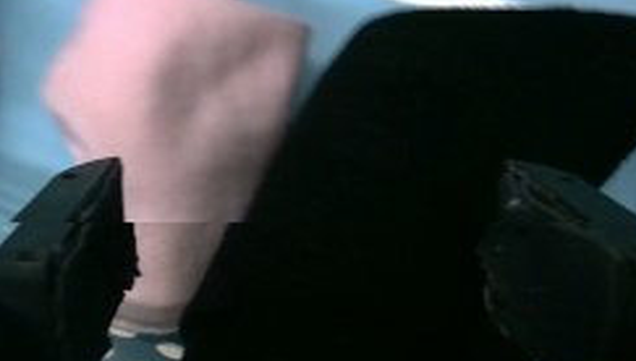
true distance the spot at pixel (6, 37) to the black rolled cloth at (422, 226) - 144 mm
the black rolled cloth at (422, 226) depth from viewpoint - 150 mm
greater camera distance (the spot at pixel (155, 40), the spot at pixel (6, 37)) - the spot at pixel (6, 37)
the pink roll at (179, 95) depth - 129 mm
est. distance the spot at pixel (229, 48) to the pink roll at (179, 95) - 16 mm
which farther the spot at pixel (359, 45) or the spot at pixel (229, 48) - the spot at pixel (359, 45)
